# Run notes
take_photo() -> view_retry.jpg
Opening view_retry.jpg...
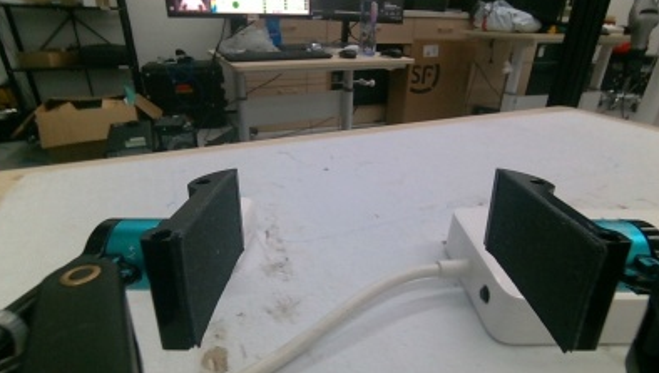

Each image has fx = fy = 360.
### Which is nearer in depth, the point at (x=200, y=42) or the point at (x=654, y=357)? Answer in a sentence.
The closer one is the point at (x=654, y=357).

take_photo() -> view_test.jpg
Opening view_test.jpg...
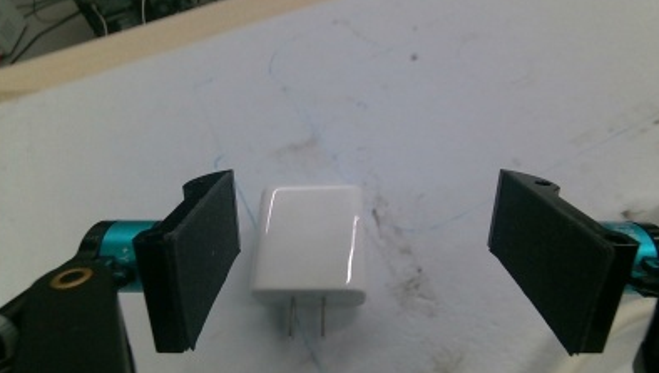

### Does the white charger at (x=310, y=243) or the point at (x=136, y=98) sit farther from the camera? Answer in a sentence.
The point at (x=136, y=98) is further.

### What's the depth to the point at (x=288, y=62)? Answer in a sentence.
It's about 0.8 ft away.

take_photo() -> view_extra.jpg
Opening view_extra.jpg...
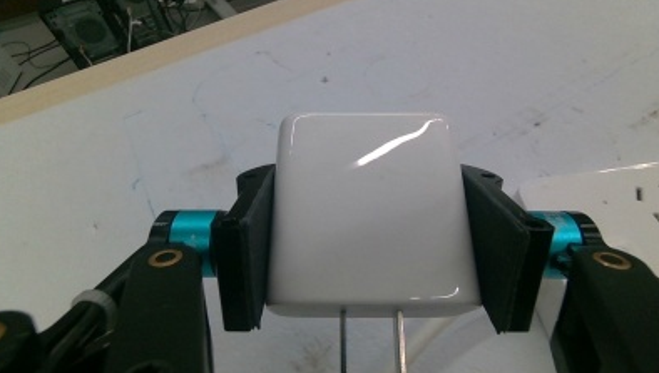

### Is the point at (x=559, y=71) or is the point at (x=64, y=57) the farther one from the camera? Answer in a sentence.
The point at (x=64, y=57) is further.

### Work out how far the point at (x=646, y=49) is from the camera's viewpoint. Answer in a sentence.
Its depth is about 0.9 ft.

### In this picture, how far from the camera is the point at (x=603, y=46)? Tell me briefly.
Looks like 0.9 ft.

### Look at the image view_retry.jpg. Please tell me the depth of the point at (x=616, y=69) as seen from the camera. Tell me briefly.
Around 8.3 ft.

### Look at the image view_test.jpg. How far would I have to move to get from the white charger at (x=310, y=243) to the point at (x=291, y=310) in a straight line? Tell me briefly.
0.1 ft or so.

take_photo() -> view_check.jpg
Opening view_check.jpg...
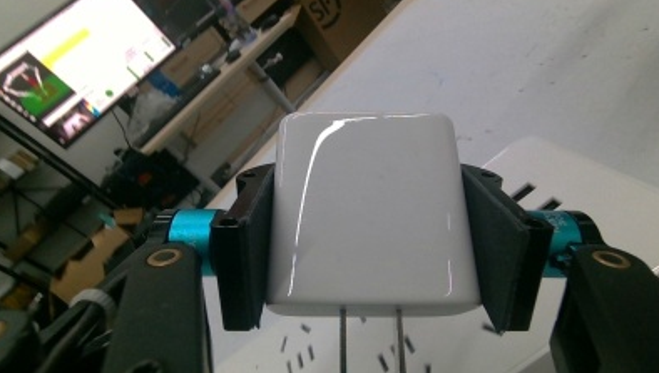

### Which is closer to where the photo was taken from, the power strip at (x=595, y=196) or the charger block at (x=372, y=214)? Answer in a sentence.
The nearer one is the charger block.

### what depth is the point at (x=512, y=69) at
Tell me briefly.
Estimated at 0.9 ft.

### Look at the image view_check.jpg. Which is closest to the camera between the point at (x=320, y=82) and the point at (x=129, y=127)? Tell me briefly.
The point at (x=129, y=127), I think.

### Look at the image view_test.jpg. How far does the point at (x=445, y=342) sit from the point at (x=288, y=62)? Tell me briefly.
Around 0.7 ft, point to point.

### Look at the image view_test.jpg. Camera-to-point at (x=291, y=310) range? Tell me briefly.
Maybe 0.5 ft.

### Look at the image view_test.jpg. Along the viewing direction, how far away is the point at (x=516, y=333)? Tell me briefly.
0.5 ft, roughly.

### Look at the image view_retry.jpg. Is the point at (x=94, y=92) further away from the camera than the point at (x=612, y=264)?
yes

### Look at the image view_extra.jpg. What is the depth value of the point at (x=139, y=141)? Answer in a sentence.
The camera is 0.8 ft from the point at (x=139, y=141).

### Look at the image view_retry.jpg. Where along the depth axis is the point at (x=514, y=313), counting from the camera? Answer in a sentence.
I'd estimate 0.6 ft.

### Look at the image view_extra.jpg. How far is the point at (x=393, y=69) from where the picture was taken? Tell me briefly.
Somewhere near 0.9 ft.

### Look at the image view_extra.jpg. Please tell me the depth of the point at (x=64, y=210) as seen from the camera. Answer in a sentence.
It's 0.7 ft away.

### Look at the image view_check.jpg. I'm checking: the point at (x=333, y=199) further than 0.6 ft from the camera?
no

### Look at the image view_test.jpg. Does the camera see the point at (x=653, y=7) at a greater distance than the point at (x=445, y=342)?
yes

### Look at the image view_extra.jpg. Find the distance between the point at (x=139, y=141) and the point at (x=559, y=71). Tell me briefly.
~1.0 ft

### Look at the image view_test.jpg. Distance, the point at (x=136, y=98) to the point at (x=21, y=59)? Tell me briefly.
Around 5.0 ft, point to point.

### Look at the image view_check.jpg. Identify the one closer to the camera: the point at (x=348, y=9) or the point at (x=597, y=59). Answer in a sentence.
I'd say the point at (x=597, y=59).

